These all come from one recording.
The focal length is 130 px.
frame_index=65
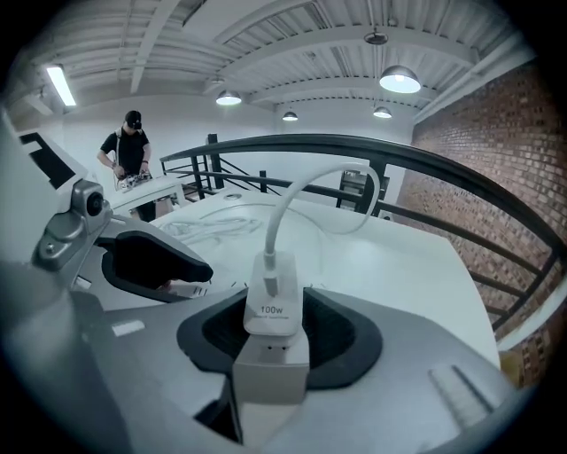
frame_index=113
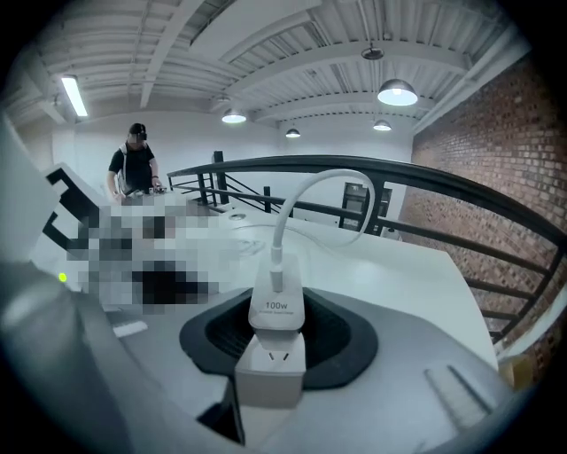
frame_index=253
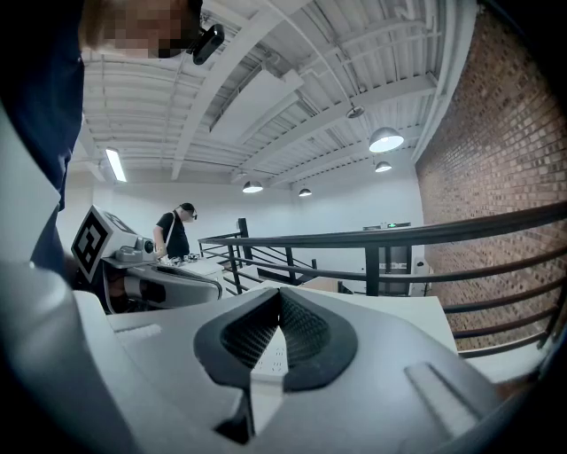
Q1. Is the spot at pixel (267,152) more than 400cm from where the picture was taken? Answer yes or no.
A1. no

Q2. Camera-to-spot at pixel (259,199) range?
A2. 504.9cm

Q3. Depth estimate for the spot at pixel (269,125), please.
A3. 224.8cm

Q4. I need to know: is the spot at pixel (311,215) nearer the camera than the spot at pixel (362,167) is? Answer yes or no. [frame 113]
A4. no

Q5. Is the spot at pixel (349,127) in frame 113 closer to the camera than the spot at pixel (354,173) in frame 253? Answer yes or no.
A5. yes

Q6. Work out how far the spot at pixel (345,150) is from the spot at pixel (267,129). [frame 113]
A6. 304.3cm

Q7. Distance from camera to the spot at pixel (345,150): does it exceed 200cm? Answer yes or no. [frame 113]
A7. yes

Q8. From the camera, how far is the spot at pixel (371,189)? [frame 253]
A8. 418.9cm

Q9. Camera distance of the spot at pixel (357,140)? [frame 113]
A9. 378.0cm

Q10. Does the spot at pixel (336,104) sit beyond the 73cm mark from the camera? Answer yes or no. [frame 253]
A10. yes

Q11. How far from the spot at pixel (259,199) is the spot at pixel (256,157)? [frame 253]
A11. 194.5cm

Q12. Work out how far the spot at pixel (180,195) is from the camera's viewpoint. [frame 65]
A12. 89.8cm

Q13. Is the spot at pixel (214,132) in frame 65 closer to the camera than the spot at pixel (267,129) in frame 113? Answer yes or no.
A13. yes

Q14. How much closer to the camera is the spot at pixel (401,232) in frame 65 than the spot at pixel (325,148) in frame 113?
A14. 416.8cm

